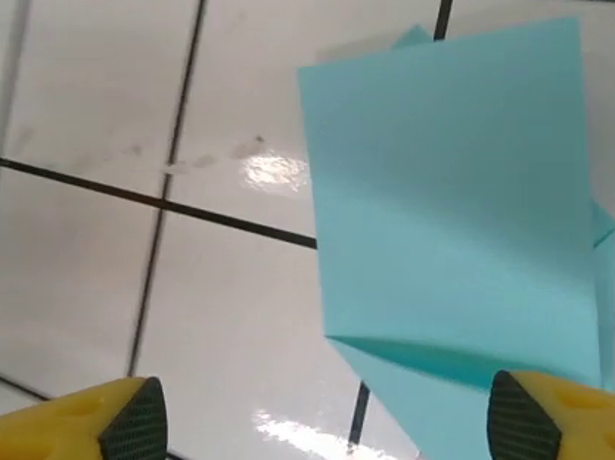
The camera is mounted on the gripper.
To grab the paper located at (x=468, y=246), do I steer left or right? I'm going with right.
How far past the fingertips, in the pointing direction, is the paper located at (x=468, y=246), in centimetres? The paper located at (x=468, y=246): 8.7 centimetres.
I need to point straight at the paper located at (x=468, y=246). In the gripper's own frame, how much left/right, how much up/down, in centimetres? Go 4.5 centimetres to the right and 2.4 centimetres down.
